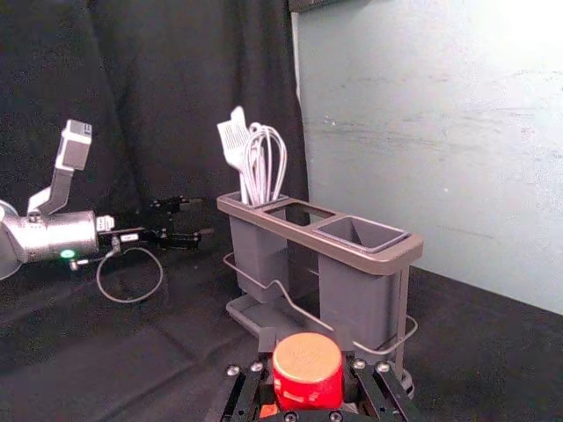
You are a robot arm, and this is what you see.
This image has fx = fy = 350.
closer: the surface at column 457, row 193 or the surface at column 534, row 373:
the surface at column 534, row 373
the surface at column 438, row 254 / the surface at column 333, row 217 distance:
61 cm
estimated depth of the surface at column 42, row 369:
39 cm
